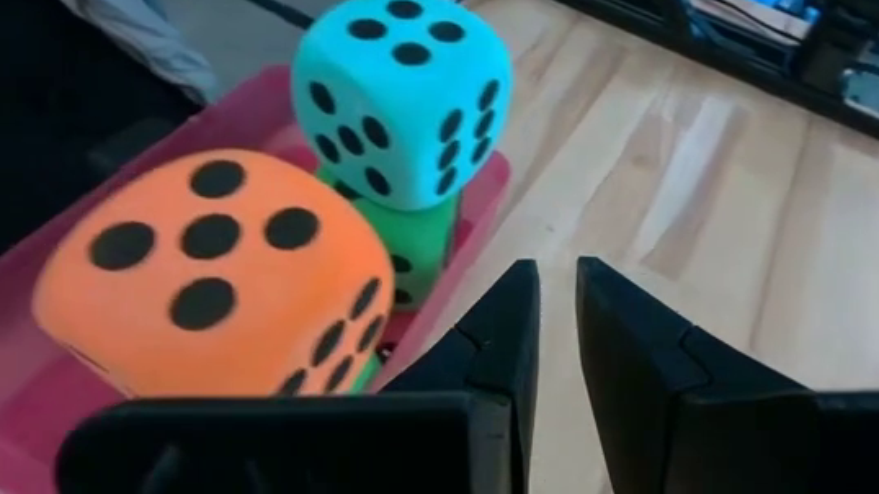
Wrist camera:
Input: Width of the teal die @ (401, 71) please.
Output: 10.6 cm
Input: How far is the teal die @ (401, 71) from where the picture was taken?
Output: 22.5 cm
